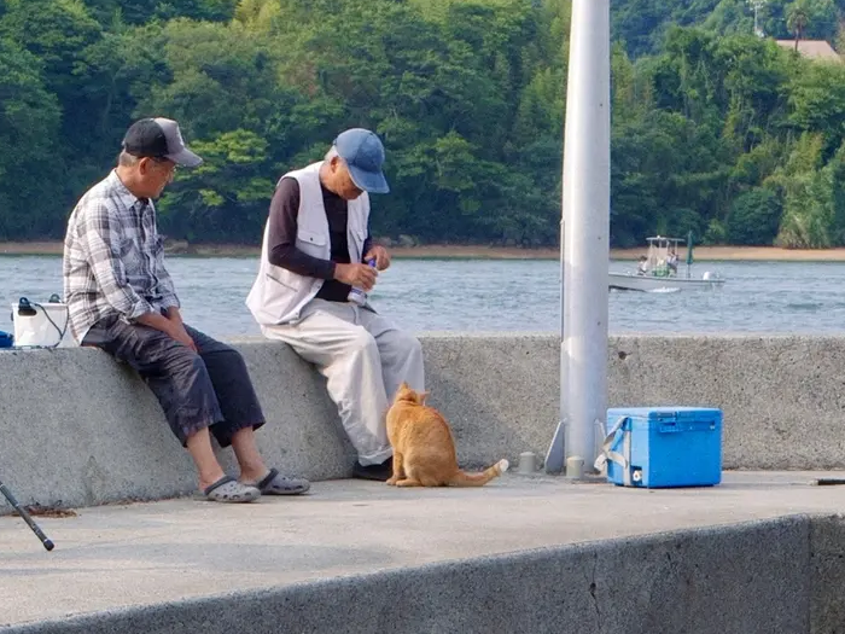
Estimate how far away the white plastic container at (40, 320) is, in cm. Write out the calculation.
Endpoints: (12, 339), (74, 339)
Physical size ≈ 24.4 cm
Apparent size = 74 − 12 = 62 px
Focal length ≈ 4040 px
Depth = focal length × physical size / apparent size = 4040 × 24.4 / 62 = 1589.9 cm
